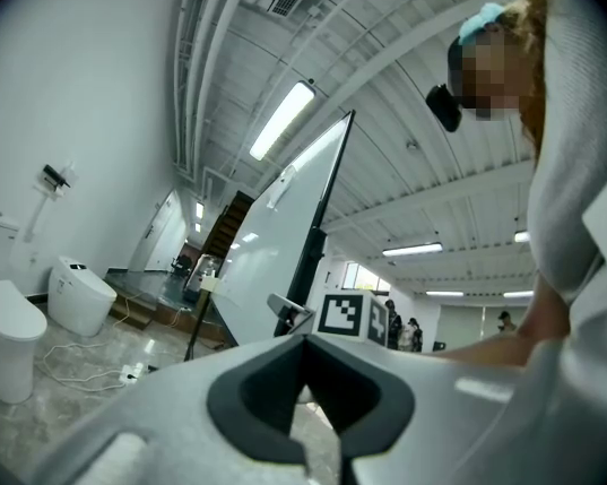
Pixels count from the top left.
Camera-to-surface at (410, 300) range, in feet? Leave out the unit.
15.8
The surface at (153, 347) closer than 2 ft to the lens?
No
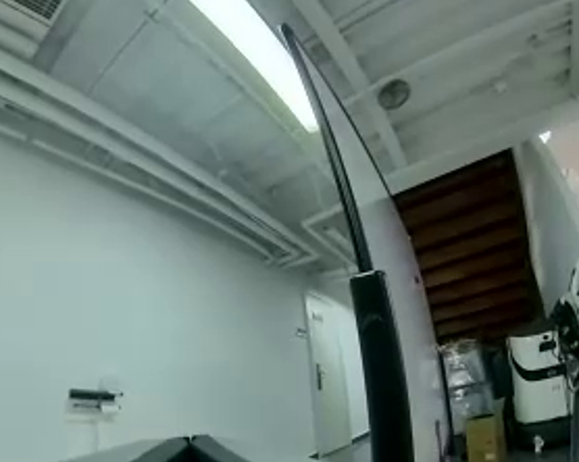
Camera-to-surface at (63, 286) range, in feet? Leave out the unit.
4.4
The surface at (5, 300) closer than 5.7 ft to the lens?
Yes
